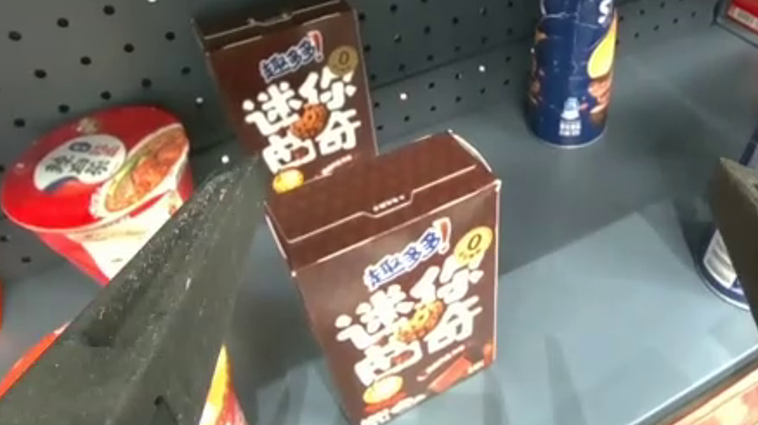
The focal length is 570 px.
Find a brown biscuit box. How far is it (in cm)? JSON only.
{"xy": [385, 228], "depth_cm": 21.3}
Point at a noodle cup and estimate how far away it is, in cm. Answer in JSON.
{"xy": [98, 186], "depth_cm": 30.3}
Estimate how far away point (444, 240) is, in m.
0.233
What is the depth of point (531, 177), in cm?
44.4
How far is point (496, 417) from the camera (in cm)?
31.6
